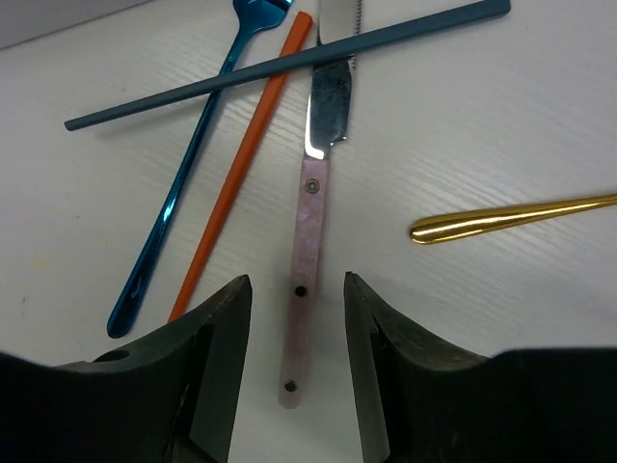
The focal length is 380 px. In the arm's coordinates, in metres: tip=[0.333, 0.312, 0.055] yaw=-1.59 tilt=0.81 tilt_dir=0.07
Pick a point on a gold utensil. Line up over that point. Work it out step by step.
Gold utensil: at (440, 229)
Going straight down, the gripper lands at: (303, 273)
Error right in the picture ≈ 0.060 m
Error up in the picture ≈ 0.019 m
Picture right, in the arm's axes = (cos(yaw), sin(yaw)) = (cos(-1.59), sin(-1.59)) = (-0.019, -1.000)
Picture up, in the arm's axes = (-sin(yaw), cos(yaw)) = (1.000, -0.019)
Move = error right × picture right + error up × picture up = 0.060 × (-0.019, -1.000) + 0.019 × (1.000, -0.019) = (0.018, -0.060) m
Target = tip + move = (0.333, 0.312) + (0.018, -0.060) = (0.351, 0.252) m
Length of the move = √(0.018² + (-0.060)²) = 0.063 m
Lined up already (within 0.02 m)? 0.063 ≥ 0.02, so no
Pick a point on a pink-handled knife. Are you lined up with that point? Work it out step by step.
Pink-handled knife: at (339, 14)
Going straight down, the gripper lands at: (303, 273)
Error right in the picture ≈ 0.017 m
Error up in the picture ≈ 0.109 m
Picture right, in the arm's axes = (cos(yaw), sin(yaw)) = (cos(-1.59), sin(-1.59)) = (-0.019, -1.000)
Picture up, in the arm's axes = (-sin(yaw), cos(yaw)) = (1.000, -0.019)
Move = error right × picture right + error up × picture up = 0.017 × (-0.019, -1.000) + 0.109 × (1.000, -0.019) = (0.109, -0.019) m
Target = tip + move = (0.333, 0.312) + (0.109, -0.019) = (0.442, 0.293) m
Length of the move = √(0.109² + (-0.019)²) = 0.111 m
Lined up (within 0.02 m)? 0.111 ≥ 0.02, so no
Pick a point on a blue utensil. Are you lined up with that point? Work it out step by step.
Blue utensil: at (257, 14)
Going straight down, the gripper lands at: (303, 273)
Error right in the picture ≈ -0.017 m
Error up in the picture ≈ 0.111 m
Picture right, in the arm's axes = (cos(yaw), sin(yaw)) = (cos(-1.59), sin(-1.59)) = (-0.019, -1.000)
Picture up, in the arm's axes = (-sin(yaw), cos(yaw)) = (1.000, -0.019)
Move = error right × picture right + error up × picture up = -0.017 × (-0.019, -1.000) + 0.111 × (1.000, -0.019) = (0.111, 0.015) m
Target = tip + move = (0.333, 0.312) + (0.111, 0.015) = (0.444, 0.327) m
Length of the move = √(0.111² + 0.015²) = 0.112 m
Lined up (within 0.02 m)? 0.112 ≥ 0.02, so no
